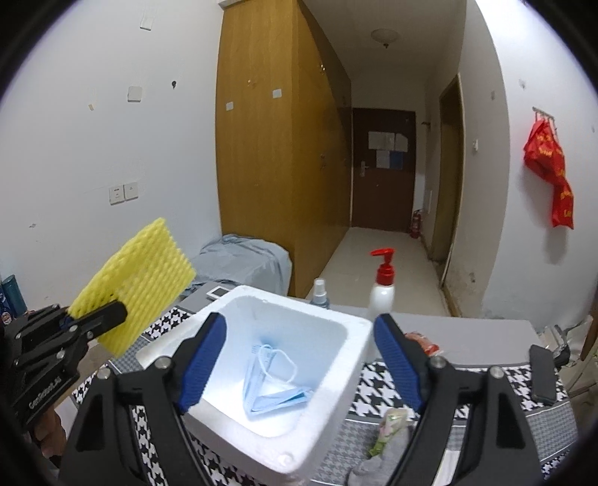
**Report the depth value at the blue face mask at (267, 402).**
251 mm.

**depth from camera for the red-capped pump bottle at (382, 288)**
The red-capped pump bottle at (382, 288) sits about 321 mm away.

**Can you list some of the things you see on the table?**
I see a white container, a couple of bottles, a dark phone-like object and a patterned cloth.

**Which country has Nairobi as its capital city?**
Nairobi is the capital of Kenya.

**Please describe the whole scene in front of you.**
I am facing a table in a room with white walls, with a white container and several small items on it. Beyond the table, a tall wooden cabinet stands beside a tiled hallway that leads to a dark brown door. A red bag hangs on the wall to the right.

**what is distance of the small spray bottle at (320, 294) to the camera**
That's 385 mm.

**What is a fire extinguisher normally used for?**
It is used to put out small fires.

